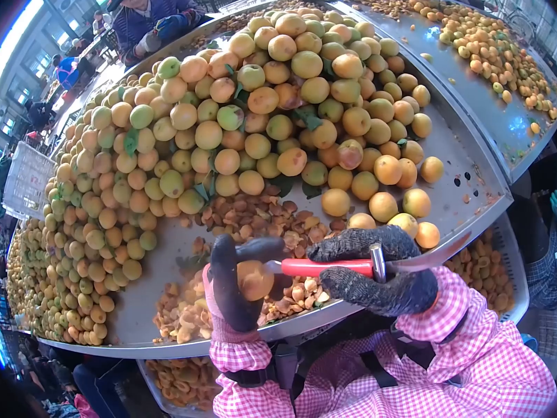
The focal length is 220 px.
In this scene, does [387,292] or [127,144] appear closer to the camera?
[387,292]

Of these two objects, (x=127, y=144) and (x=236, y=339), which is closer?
(x=236, y=339)

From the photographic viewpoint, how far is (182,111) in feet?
1.054

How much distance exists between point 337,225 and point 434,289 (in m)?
0.218

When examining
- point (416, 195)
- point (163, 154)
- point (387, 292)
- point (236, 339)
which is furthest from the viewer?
point (163, 154)

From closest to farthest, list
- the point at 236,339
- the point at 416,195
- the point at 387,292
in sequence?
the point at 387,292, the point at 236,339, the point at 416,195

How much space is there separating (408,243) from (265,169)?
0.290 metres

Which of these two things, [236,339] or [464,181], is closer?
[236,339]

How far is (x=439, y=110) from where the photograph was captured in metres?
0.373

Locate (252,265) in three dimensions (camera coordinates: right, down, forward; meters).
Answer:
(-0.029, 0.063, 0.231)

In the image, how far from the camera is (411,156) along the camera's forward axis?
1.080 feet

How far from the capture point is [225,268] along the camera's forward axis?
204 mm

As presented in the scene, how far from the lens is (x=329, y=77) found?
1.051 ft

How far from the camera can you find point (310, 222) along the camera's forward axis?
0.358m

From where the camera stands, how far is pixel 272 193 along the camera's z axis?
1.282 ft

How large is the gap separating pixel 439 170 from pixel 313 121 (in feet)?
0.836

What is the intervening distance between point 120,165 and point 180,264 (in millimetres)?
239

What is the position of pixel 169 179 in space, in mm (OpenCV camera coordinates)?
(-209, -54, 369)

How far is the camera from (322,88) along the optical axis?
1.029 feet

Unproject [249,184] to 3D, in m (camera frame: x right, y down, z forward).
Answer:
(-0.052, -0.044, 0.378)

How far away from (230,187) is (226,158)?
5.6 cm

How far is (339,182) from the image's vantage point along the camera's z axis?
13.79 inches

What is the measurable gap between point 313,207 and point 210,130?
22.4 centimetres
